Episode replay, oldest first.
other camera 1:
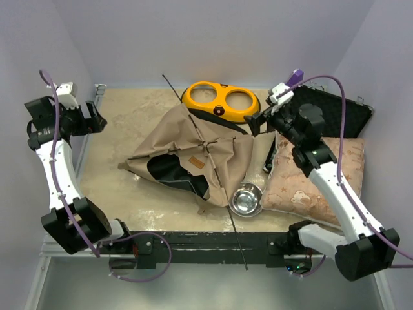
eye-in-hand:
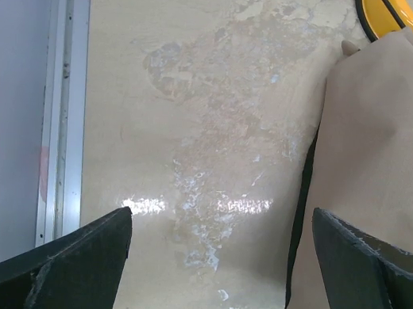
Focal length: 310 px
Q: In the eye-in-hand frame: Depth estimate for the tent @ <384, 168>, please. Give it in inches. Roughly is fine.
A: 12 in
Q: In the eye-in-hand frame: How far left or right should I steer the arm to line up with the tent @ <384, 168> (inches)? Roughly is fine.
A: right by 6 in
